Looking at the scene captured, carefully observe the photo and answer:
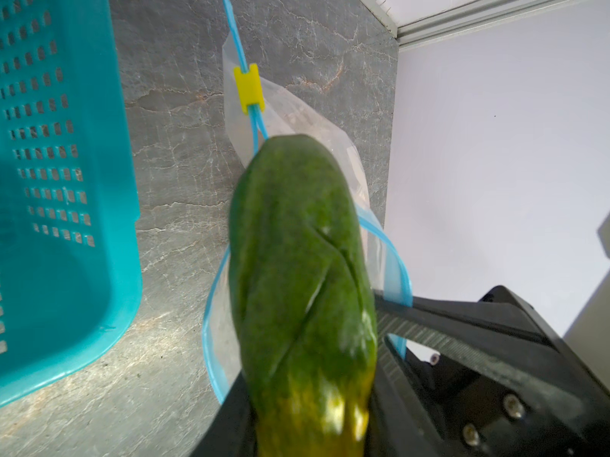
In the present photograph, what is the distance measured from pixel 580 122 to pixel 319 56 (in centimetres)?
46.4

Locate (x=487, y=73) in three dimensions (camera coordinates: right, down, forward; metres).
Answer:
(0.365, -0.291, 0.508)

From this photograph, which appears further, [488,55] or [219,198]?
[488,55]

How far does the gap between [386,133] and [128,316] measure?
1.849 feet

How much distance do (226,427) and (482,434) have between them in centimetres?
10.3

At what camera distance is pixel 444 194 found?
58.4cm

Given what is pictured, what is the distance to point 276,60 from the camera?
31.2 centimetres

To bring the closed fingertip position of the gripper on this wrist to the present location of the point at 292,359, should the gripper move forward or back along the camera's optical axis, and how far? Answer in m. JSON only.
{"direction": "back", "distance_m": 0.035}

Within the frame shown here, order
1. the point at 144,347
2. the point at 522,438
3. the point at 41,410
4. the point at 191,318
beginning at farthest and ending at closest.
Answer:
the point at 191,318
the point at 144,347
the point at 41,410
the point at 522,438

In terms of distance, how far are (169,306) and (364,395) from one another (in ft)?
0.80

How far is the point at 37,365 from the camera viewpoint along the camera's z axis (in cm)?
11.1

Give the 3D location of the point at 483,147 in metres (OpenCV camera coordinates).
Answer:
(0.369, -0.157, 0.528)

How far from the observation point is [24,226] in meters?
0.17

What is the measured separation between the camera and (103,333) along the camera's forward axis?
4.99 inches

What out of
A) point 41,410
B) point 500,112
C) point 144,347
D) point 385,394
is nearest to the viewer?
point 385,394

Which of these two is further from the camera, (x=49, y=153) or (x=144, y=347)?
(x=144, y=347)

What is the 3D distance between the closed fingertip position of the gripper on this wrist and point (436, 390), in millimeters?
75

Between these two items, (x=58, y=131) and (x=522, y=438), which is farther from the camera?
(x=58, y=131)

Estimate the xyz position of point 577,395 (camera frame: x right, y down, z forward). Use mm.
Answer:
(88, 51, 83)

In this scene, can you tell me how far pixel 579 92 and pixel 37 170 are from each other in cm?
71.0

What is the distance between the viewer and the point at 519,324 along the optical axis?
11.0 centimetres

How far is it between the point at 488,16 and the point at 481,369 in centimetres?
64.4

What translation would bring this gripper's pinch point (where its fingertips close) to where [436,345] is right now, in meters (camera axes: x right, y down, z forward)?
(0.052, -0.007, 0.005)

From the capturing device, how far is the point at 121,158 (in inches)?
4.81

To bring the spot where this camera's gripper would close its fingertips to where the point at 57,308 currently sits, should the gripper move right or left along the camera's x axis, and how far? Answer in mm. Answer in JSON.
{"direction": "left", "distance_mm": 126}

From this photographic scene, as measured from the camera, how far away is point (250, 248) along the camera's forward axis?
0.06 metres

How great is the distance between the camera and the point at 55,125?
13.0cm
